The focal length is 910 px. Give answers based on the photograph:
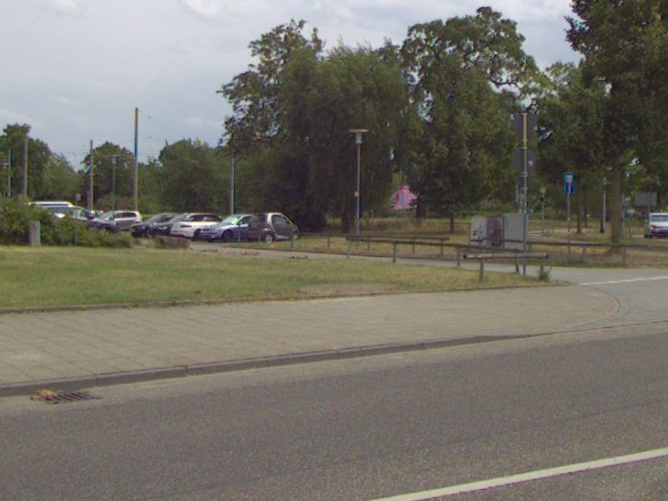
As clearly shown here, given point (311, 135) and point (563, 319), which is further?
point (311, 135)

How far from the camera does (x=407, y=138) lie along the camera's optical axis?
51257 millimetres

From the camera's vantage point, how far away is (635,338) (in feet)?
38.8

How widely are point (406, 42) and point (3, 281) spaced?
151 ft

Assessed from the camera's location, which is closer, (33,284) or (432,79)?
(33,284)

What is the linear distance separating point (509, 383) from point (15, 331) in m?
5.74

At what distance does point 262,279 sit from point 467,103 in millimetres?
35573

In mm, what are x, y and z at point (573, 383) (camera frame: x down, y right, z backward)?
(1187, 2217, -8752)

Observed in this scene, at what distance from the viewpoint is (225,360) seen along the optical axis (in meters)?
9.56

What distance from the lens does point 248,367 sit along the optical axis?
9.40 metres

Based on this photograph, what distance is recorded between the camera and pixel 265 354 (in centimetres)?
978

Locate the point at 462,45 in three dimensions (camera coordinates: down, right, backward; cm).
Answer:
(-1278, 829, -5911)

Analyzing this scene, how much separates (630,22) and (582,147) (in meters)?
4.17

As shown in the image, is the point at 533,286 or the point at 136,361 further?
the point at 533,286

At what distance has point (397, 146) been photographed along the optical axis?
2110 inches

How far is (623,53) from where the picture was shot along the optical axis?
1164 inches

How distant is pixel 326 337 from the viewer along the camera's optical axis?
428 inches

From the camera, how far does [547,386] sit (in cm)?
848

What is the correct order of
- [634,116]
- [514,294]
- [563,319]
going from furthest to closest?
[634,116]
[514,294]
[563,319]

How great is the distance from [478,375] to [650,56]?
23330mm

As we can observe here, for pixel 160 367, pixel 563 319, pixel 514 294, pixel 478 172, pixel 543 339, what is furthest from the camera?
pixel 478 172

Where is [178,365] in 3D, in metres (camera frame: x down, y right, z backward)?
(1.11, -1.59, -9.14)

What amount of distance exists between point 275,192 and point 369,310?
1606 inches
